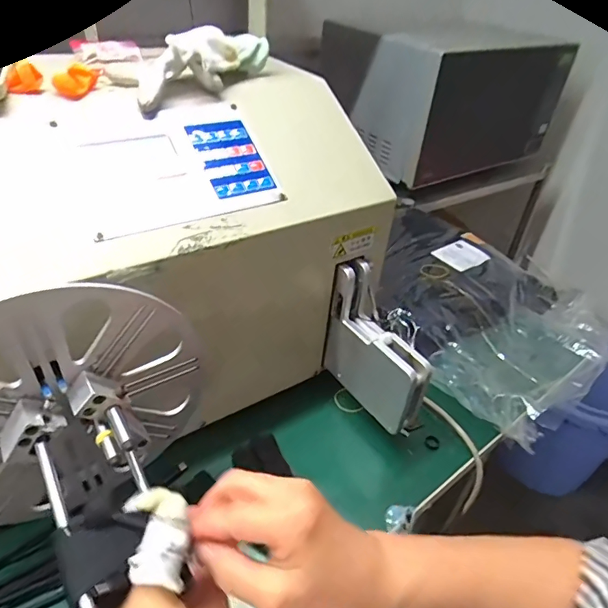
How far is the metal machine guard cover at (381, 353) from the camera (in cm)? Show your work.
Edges: (335, 281), (416, 417)
Actual span ≈ 16.8 cm
Span in the image = √((416 - 335)² + (417 - 281)²) = 158 px
Focal length ≈ 460 px
Distance = focal length × actual span / span in the image = 460 × 16.8 / 158 = 48.9 cm
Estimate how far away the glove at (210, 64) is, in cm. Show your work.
Edges: (138, 81), (268, 42)
Actual span ≈ 12.4 cm
Span in the image = √((268 - 138)² + (81 - 42)²) = 136 px
Distance = focal length × actual span / span in the image = 460 × 12.4 / 136 = 41.9 cm
